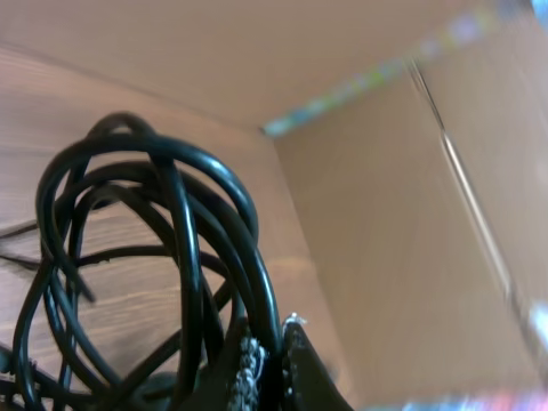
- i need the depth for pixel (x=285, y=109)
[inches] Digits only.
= 39
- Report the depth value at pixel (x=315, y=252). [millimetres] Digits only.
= 1052
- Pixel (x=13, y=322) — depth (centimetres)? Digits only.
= 40
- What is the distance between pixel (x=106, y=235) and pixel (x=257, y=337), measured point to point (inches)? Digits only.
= 20
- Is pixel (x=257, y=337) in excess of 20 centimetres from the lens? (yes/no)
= No
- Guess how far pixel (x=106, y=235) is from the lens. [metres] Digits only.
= 0.54
